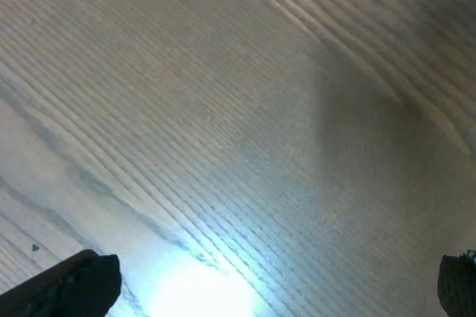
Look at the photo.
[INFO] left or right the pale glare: left
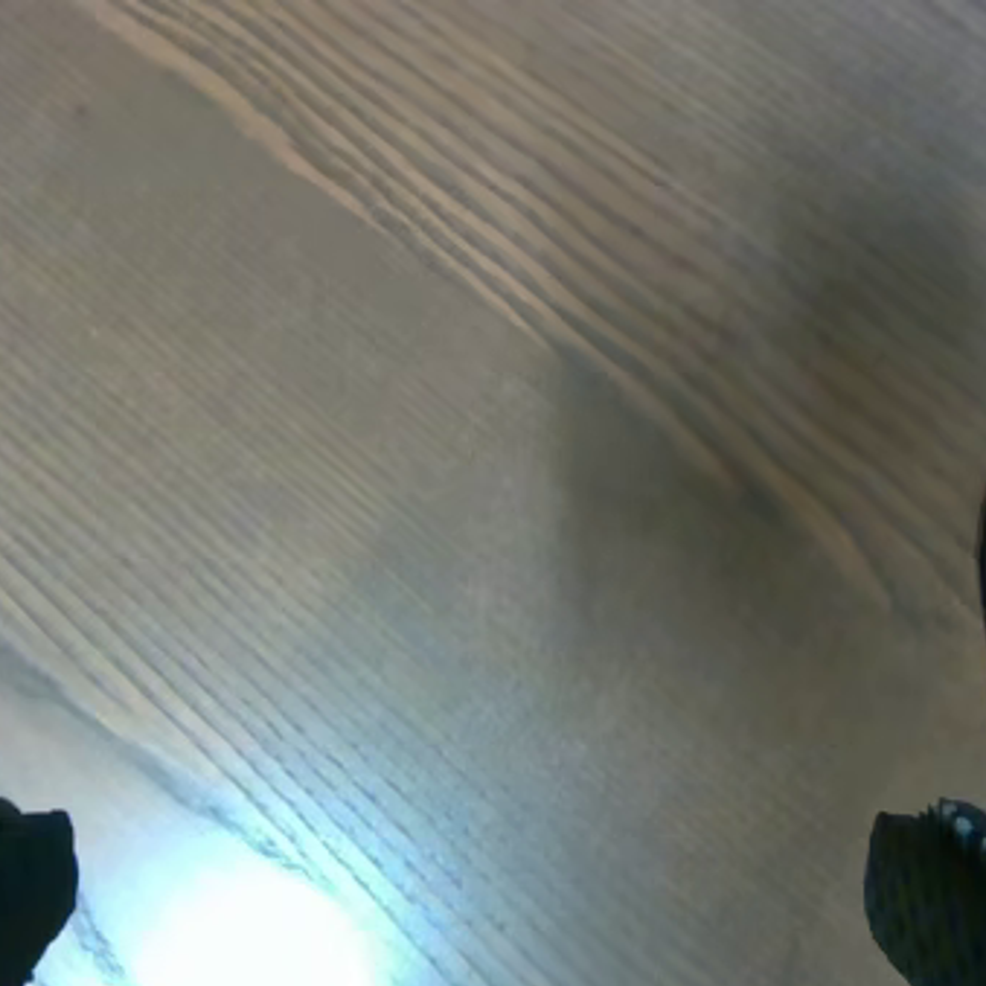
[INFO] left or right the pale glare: left
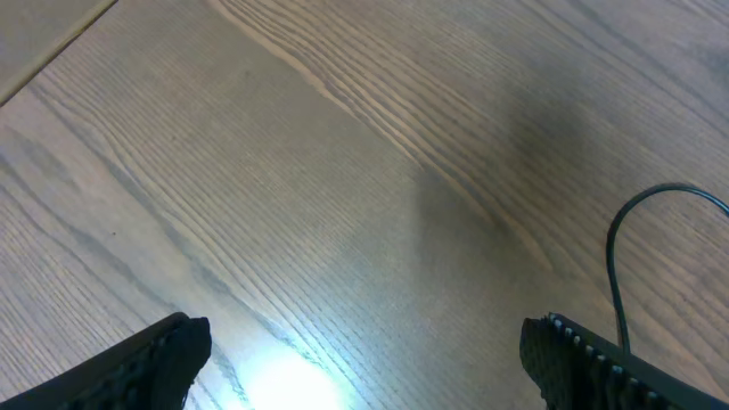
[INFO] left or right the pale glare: left
